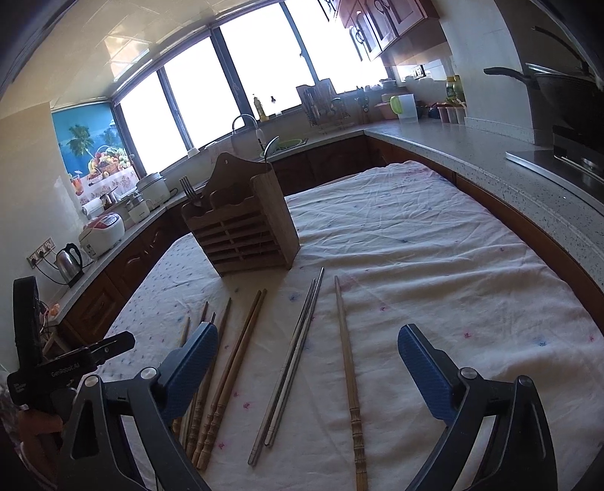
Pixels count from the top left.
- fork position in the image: (x=187, y=187)
